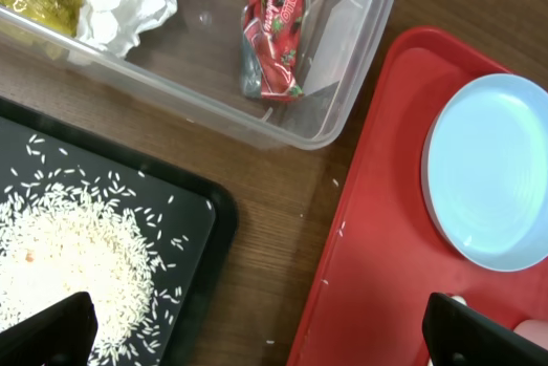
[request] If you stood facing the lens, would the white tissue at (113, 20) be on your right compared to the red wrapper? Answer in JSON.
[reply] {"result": "yes"}
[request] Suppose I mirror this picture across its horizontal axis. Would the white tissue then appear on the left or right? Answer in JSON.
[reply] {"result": "left"}
